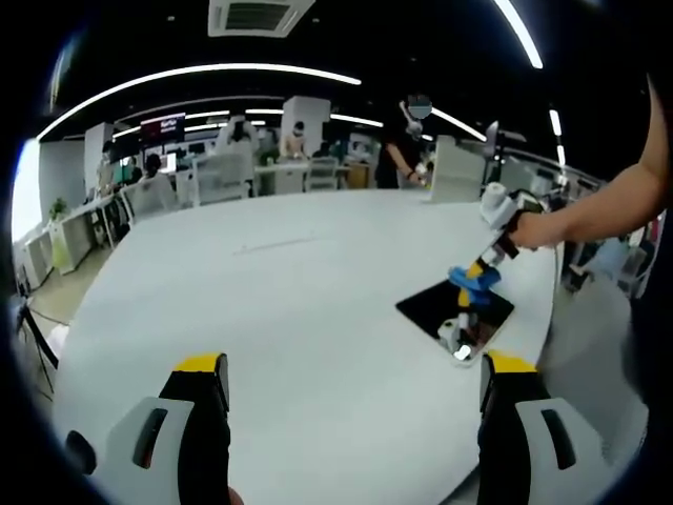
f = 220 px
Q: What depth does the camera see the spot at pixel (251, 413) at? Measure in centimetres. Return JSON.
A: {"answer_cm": 17.5}
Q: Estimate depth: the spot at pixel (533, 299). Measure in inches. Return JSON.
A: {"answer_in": 15.4}
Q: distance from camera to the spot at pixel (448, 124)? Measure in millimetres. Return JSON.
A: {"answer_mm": 4995}
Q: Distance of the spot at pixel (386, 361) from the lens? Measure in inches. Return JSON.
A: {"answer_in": 10.3}
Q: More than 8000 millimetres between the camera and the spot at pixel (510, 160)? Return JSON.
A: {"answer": false}
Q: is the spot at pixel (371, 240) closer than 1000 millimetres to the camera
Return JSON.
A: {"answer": true}
